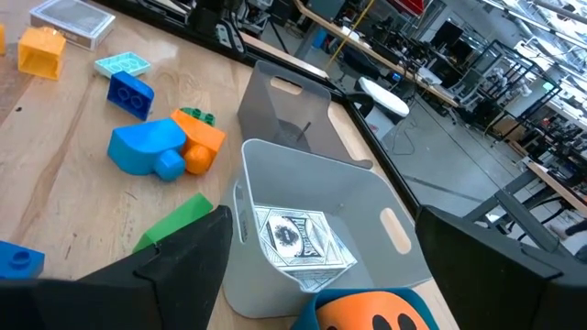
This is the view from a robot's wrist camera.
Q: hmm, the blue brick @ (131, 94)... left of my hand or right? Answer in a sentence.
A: The answer is left.
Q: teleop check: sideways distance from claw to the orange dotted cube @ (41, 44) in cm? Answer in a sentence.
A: It comes to 26.3 centimetres left.
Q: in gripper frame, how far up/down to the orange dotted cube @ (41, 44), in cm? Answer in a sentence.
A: The gripper should go 6.7 centimetres up.
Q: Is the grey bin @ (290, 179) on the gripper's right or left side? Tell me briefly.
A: Left, that's it.
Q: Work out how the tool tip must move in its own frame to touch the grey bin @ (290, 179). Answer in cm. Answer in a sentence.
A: It's 1.7 centimetres left, 7.1 centimetres down and 20.4 centimetres forward in the gripper's frame.
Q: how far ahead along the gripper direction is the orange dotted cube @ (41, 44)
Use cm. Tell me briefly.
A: Approx. 22.1 centimetres.
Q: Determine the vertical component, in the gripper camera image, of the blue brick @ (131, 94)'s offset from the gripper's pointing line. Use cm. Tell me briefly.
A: 1.7 centimetres up.
